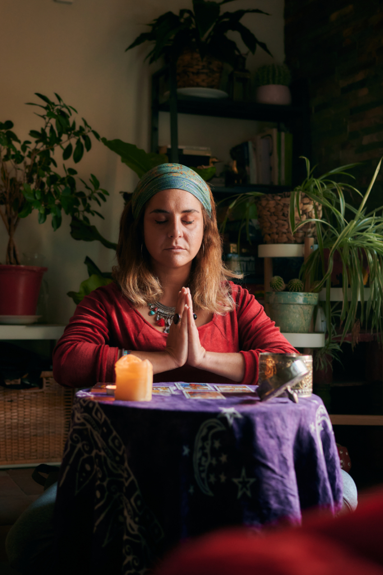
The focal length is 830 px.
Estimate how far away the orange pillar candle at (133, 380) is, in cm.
151.0
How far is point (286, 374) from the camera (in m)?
1.53
